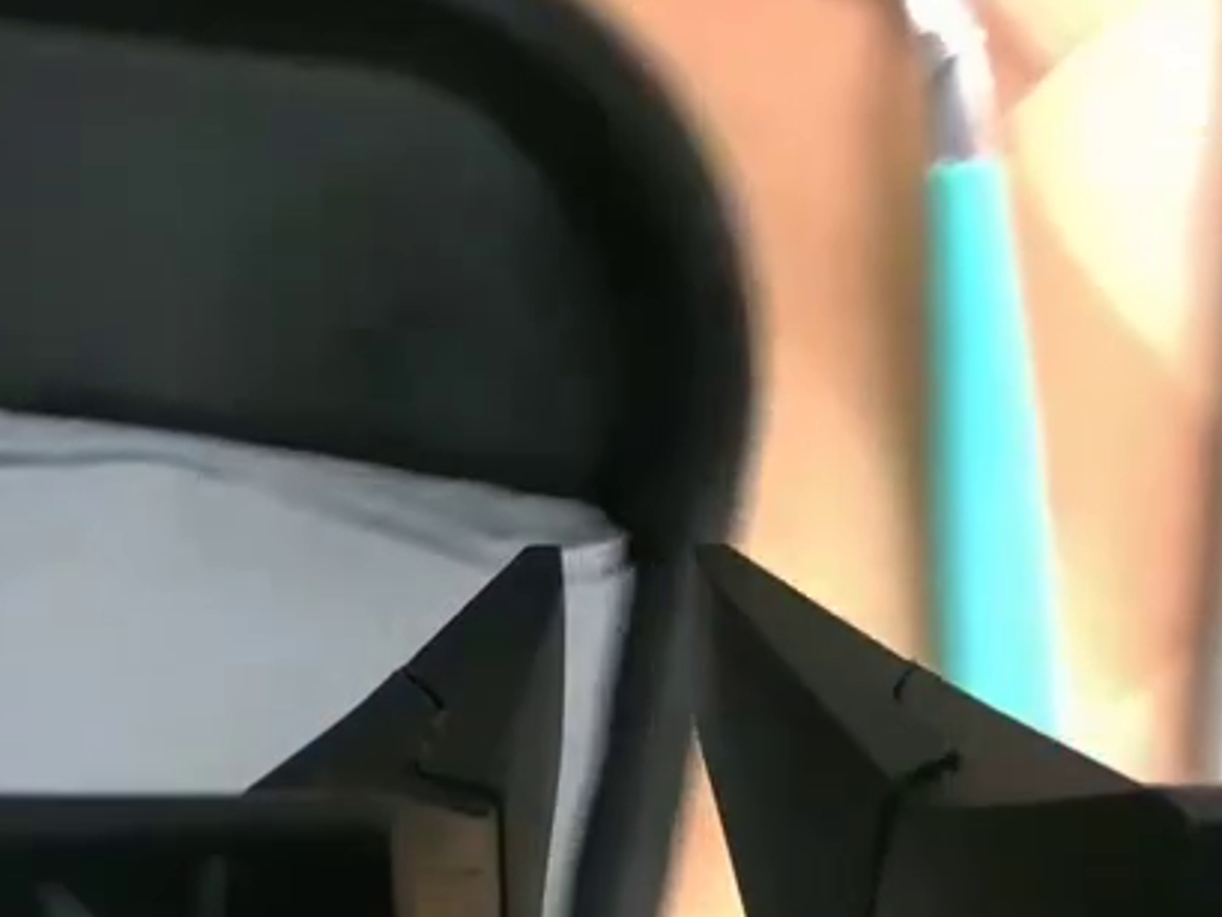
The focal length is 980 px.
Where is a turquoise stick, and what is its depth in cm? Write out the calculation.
Location: (987, 506)
Edge pixels: (935, 452), (1042, 444)
Size in pixels = sqrt((1042 - 935)^2 + (452 - 444)^2) = 107 px
Actual size: about 1.8 cm
Distance = focal length * actual size / size in pixels = 980 * 1.8 / 107 = 16.5 cm
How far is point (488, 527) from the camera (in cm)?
16.7
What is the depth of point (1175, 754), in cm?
18.1
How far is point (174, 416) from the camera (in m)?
0.172
